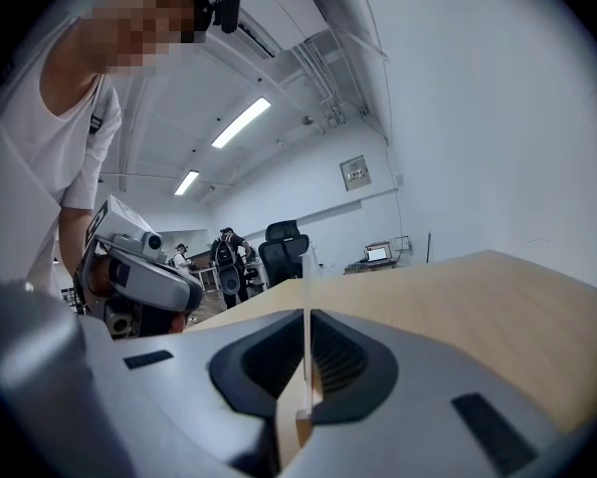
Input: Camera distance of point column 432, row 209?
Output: 1.00 m
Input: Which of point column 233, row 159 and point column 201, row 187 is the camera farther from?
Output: Point column 201, row 187
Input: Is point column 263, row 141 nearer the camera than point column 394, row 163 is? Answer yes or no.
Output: No
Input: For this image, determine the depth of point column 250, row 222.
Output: 3.89 m
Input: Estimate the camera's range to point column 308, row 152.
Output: 2.79 m
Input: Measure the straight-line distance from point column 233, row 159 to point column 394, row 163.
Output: 3.39 m
